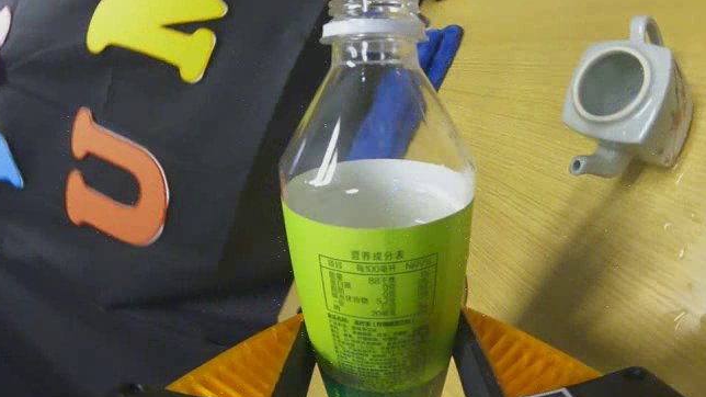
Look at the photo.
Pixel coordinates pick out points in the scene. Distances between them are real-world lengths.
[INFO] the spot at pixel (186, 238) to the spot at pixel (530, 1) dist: 30 in
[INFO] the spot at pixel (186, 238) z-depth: 27 in
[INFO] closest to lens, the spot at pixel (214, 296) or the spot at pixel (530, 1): The spot at pixel (530, 1)
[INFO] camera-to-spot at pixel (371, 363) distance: 4 in
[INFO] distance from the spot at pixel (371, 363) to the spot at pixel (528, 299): 6 in
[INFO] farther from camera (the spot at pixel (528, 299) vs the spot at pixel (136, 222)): The spot at pixel (136, 222)
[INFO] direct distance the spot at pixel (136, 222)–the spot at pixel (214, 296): 11 in
